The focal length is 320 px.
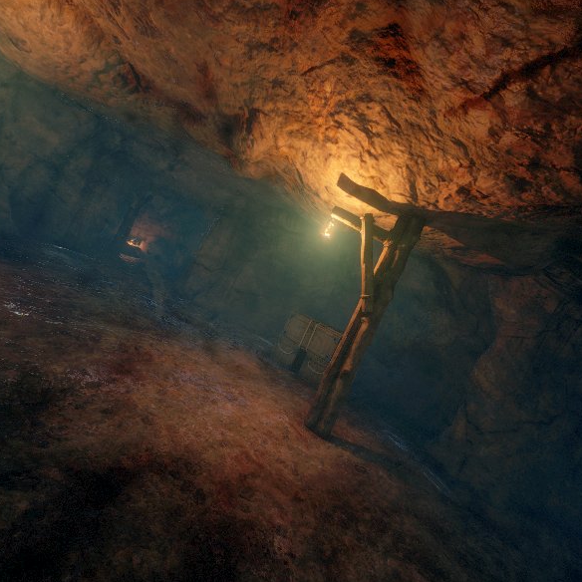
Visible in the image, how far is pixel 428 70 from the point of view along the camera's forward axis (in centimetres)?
338

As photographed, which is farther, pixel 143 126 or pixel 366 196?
pixel 143 126

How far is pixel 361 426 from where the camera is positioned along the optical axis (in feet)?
26.2

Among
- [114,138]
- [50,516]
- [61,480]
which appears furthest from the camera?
[114,138]

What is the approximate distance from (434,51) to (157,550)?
5.15 meters

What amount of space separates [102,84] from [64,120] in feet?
16.9

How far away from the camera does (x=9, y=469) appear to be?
2715 mm

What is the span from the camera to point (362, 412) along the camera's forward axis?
9.15m

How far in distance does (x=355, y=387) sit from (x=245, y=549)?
929 cm

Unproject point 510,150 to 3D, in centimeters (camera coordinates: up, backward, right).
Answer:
(155, -347, 242)

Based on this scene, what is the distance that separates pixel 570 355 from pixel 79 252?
16.6 metres

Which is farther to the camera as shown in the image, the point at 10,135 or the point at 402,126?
the point at 10,135

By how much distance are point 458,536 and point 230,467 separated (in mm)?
3809

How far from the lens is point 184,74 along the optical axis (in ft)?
19.2

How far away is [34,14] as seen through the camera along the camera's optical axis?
5917mm

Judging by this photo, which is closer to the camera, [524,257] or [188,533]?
[188,533]

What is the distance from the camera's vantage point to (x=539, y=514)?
6.69 m

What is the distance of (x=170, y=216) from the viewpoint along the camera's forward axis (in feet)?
73.3

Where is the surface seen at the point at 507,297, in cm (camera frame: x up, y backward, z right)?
(-15, -785, 534)

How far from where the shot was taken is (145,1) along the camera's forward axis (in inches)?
181

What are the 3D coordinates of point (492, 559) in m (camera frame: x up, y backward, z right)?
(-3.96, -4.82, 2.98)

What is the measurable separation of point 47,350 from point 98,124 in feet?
35.9

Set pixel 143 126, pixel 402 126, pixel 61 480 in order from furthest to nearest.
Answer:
1. pixel 143 126
2. pixel 402 126
3. pixel 61 480
